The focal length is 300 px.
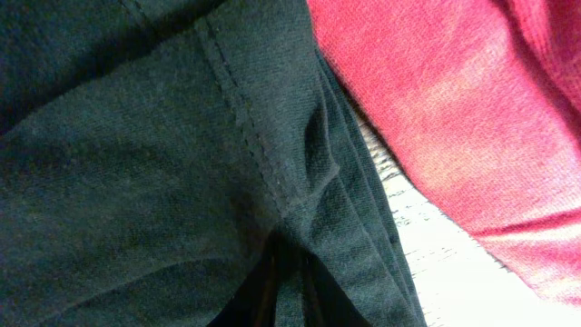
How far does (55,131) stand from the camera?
0.075 m

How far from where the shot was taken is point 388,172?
0.091m

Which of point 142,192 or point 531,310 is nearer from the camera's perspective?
point 142,192

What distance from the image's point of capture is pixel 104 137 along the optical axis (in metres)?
0.076

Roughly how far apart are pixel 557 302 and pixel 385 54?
97 millimetres

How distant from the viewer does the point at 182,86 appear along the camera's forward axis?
73 millimetres

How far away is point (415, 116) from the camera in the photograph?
0.241 ft

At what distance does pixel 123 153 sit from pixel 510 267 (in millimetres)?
119

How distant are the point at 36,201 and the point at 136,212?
0.024 m

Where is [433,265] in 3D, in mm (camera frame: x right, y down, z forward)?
(50, 35, 101)

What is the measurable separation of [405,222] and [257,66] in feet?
0.221

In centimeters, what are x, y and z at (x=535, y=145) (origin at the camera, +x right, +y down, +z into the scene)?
(6.0, -0.4, 7.1)

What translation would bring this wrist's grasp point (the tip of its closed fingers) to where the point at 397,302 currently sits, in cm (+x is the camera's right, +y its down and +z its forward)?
(3.7, 1.3, 0.4)

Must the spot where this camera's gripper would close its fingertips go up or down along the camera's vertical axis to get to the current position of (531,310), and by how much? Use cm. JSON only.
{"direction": "down", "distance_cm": 1.9}

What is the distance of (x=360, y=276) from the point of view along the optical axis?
0.094 meters

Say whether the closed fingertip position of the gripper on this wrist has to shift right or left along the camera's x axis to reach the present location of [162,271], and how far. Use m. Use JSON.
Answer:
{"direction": "left", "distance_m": 0.040}

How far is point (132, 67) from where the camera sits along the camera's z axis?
0.072 metres

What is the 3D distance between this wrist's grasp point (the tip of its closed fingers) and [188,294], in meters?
0.034

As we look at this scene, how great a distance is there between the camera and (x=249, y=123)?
0.076 meters

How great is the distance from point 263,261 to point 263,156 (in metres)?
0.031

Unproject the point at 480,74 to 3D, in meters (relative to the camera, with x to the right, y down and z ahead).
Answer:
(0.045, -0.020, 0.068)

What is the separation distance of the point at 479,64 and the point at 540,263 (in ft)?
0.207

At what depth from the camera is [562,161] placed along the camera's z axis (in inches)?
2.84

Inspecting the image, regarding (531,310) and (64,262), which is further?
(531,310)
